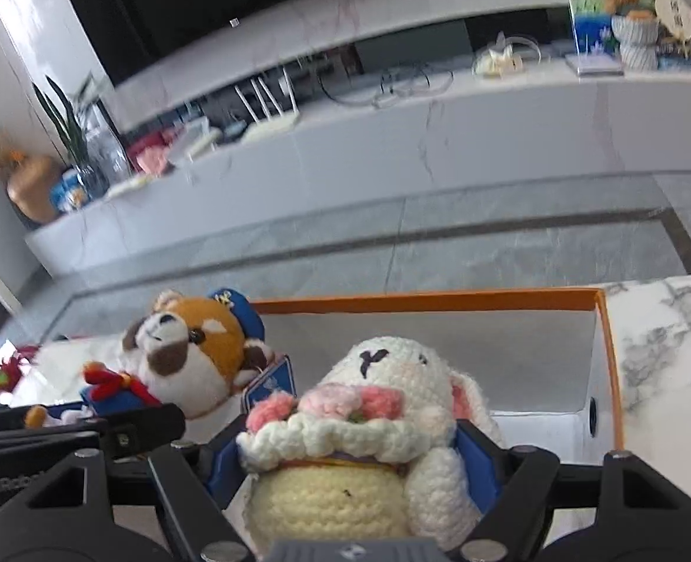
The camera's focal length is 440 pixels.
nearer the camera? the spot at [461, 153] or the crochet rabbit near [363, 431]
crochet rabbit near [363, 431]

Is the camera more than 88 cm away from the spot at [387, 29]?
Yep

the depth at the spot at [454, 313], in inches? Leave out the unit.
8.5

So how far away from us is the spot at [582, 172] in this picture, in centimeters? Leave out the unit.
115.0

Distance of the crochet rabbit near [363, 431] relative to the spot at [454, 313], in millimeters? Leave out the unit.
121

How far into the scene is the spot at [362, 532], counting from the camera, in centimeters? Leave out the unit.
9.6

